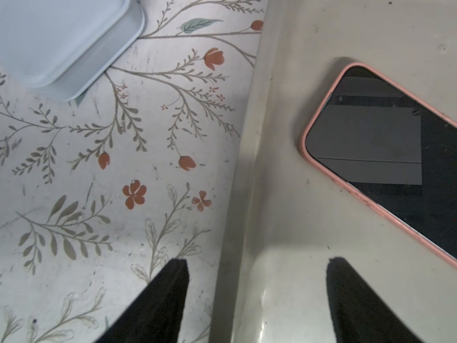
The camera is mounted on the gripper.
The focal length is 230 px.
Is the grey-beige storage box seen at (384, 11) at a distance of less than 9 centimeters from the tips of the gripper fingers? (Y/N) N
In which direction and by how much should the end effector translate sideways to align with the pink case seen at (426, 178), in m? 0.104 meters right
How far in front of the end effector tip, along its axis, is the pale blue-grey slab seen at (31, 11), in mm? roughly 97 millimeters
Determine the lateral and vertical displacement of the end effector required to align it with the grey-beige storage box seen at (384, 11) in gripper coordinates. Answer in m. 0.094 meters right, then 0.094 meters up
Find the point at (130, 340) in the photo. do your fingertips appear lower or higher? higher
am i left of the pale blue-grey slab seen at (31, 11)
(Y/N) N
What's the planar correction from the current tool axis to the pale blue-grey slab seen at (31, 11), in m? 0.138 meters left, then 0.093 meters up
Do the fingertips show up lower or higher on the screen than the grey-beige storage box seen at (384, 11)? lower
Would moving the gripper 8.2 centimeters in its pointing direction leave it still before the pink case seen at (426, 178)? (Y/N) N
